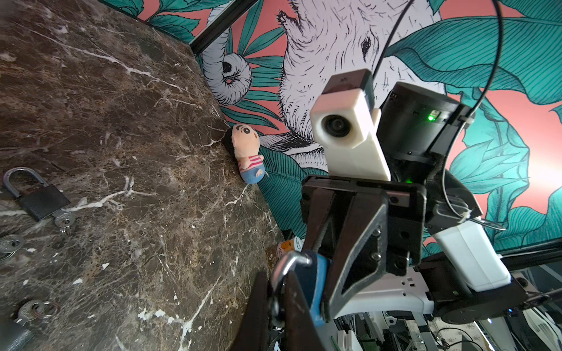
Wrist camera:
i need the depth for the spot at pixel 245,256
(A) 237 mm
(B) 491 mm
(B) 491 mm
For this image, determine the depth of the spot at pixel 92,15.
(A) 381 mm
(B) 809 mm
(A) 381 mm
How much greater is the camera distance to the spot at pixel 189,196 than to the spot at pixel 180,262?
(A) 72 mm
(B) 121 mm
(A) 72 mm
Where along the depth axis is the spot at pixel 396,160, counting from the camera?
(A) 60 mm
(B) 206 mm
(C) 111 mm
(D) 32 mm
(B) 206 mm
